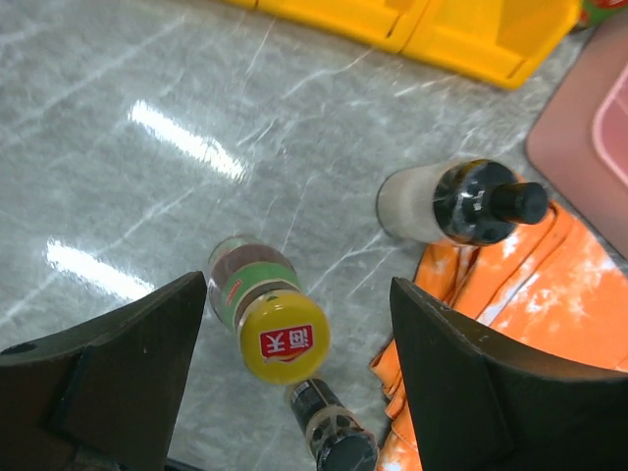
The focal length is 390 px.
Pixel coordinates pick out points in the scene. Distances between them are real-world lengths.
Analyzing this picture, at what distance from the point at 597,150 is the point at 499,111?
0.323 ft

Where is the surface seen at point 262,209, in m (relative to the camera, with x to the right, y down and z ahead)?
(-0.042, -0.024, 0.320)

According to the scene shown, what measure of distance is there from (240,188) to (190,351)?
19.7cm

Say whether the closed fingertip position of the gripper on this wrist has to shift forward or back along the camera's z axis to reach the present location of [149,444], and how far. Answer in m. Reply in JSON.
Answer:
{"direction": "back", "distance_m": 0.048}

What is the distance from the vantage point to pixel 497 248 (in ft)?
1.075

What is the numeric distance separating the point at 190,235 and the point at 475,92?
0.974ft

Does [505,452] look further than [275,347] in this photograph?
No

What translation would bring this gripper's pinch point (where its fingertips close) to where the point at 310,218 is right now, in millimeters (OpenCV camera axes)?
(4, -35, 182)

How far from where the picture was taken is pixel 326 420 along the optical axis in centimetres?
25.3

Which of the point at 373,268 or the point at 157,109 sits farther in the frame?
the point at 373,268

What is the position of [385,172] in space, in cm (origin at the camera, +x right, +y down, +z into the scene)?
(6.6, -6.0, 34.8)

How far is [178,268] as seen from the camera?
305mm

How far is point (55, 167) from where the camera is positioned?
277mm

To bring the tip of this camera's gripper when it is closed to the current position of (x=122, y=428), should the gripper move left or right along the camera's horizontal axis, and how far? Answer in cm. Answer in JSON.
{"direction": "left", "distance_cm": 3.7}

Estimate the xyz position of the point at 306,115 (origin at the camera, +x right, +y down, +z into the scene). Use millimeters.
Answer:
(-5, -104, 325)

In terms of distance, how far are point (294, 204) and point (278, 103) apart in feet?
0.278

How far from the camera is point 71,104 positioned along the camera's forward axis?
27.7 centimetres

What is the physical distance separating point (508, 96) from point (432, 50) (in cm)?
11.6

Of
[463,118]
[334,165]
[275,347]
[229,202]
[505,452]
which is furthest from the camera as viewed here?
[463,118]

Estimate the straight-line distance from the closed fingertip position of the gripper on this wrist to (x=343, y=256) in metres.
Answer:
0.196

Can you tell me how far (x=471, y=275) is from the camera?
32.9cm

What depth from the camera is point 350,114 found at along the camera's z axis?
0.335 metres

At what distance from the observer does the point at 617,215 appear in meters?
0.368

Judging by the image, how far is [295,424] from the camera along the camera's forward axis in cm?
34.1

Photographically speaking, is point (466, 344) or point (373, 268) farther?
point (373, 268)

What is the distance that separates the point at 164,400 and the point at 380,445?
0.311m

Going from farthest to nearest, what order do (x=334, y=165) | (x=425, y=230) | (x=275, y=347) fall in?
(x=334, y=165), (x=425, y=230), (x=275, y=347)
